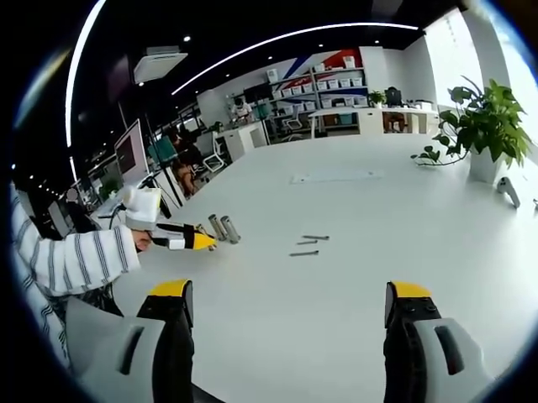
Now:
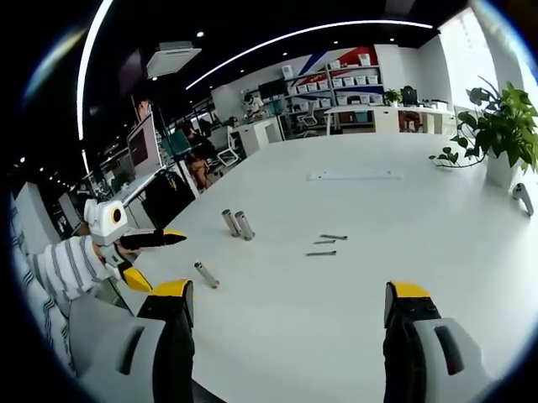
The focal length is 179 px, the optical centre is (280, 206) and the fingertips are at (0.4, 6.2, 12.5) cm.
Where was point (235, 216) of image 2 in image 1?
[221, 220]
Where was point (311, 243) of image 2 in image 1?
[294, 244]
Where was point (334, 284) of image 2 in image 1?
[317, 282]
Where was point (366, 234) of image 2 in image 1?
[350, 233]
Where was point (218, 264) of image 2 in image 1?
[204, 269]
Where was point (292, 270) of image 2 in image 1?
[277, 271]
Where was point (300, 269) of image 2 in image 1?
[285, 270]
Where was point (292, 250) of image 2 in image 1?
[278, 252]
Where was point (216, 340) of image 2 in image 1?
[207, 343]
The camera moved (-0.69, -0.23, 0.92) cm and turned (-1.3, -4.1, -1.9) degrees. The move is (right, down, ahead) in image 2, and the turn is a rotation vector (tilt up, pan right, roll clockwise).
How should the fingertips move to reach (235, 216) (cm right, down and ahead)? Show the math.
Match in image 1: (221, 220)
Lens distortion: small
With the camera's turn undone = (221, 220) rotated by (1.3, 4.1, 1.9) degrees = (235, 214)
Disparity in y = 214 - 216 = -2 px, too small to triangulate
Depth ≈ 35.3 cm
Right of the camera = (x - centre x) × depth / focal length = (235 - 280) × 35.3 / 179 = -8.9 cm
Down from the camera = (y - centre y) × depth / focal length = (216 - 206) × 35.3 / 179 = 2.0 cm
From the fingertips = (right, down, depth) - fingertips = (-8.9, 2.0, 35.3) - (0.4, 6.2, 12.5) = (-9.3, -4.2, 22.8) cm
Between the fingers? no
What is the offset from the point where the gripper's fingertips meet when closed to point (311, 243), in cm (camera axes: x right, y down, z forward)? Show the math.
Match in image 1: (294, 244)
Lens distortion: small
With the camera's turn undone = (294, 244) rotated by (1.3, 4.1, 1.9) degrees = (306, 241)
Disparity in x = 306 - 311 = -5 px, too small to triangulate
Depth ≈ 32.5 cm
Right of the camera ≈ 5.8 cm
Down from the camera ≈ 6.9 cm
From the fingertips = (right, down, depth) - fingertips = (5.8, 6.9, 32.5) - (0.4, 6.2, 12.5) = (5.4, 0.7, 20.0) cm
Between the fingers? no
